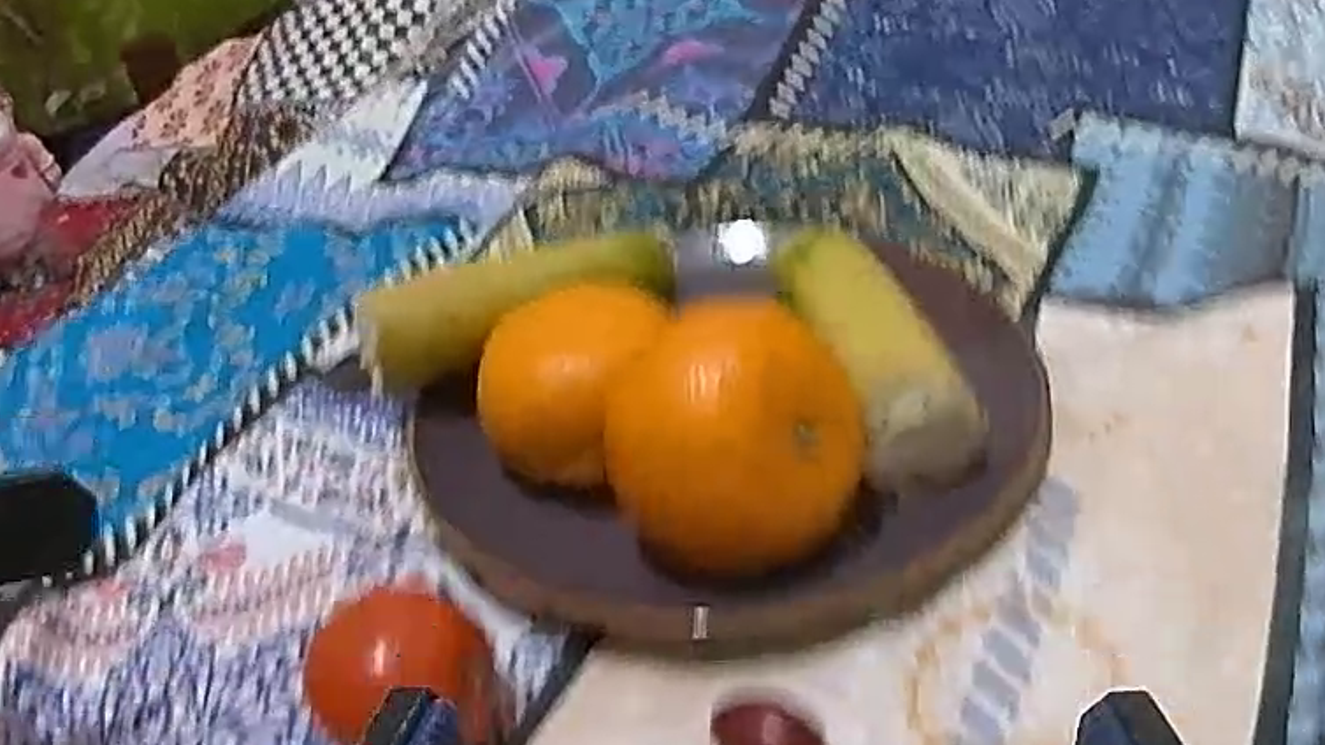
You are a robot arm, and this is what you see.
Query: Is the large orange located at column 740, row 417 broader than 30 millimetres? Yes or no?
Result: Yes
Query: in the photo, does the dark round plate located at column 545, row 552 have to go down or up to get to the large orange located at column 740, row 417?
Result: up
